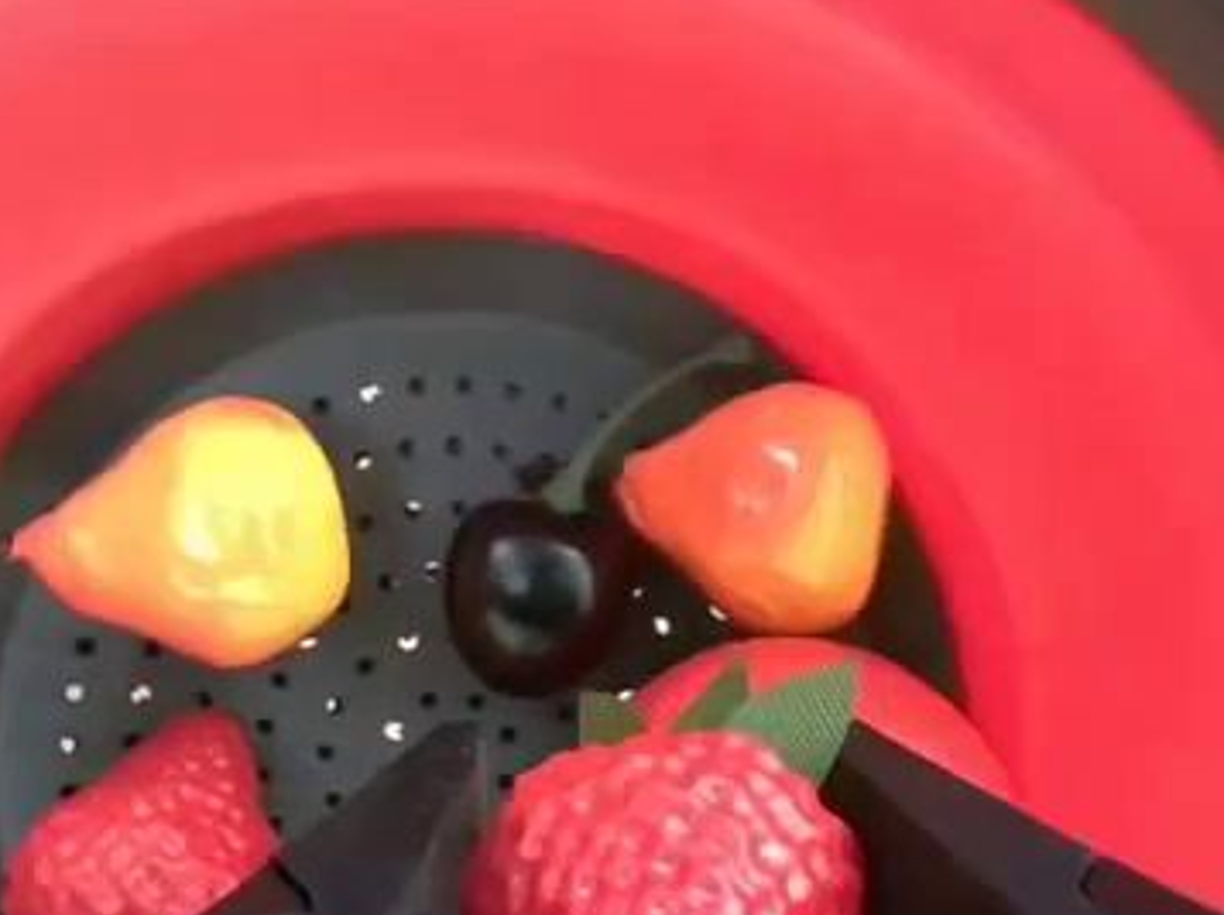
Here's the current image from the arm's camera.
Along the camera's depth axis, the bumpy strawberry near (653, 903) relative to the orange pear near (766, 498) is closer.
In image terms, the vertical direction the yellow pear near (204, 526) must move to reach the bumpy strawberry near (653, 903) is down.
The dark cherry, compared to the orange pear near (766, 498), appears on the left side in the image.
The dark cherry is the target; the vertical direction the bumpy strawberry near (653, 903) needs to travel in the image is up.
